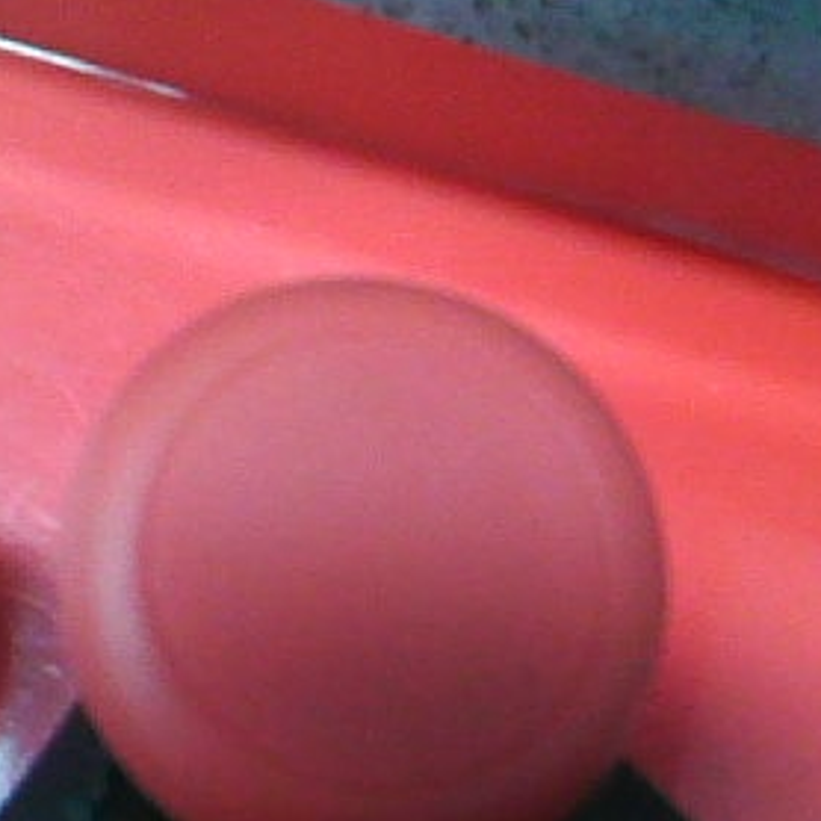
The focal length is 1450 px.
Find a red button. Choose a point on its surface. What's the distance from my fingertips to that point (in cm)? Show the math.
Where the fingertips would meet: at (343, 787), depth ≈ 11.7 cm
Red button: at (364, 556), depth ≈ 8.3 cm
Ahead = object depth − fingertip depth = 8.3 − 11.7 = -3.4 cm
Right of the fingertips ≈ 0.0 cm
Down from the fingertips ≈ -2.2 cm
Distance = √(ahead² + right² + down²) = √((-3.4)² + 0.0² + (-2.2)²) = 4.0 cm
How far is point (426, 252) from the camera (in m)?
0.223
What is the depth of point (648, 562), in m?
0.086
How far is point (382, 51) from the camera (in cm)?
19.3
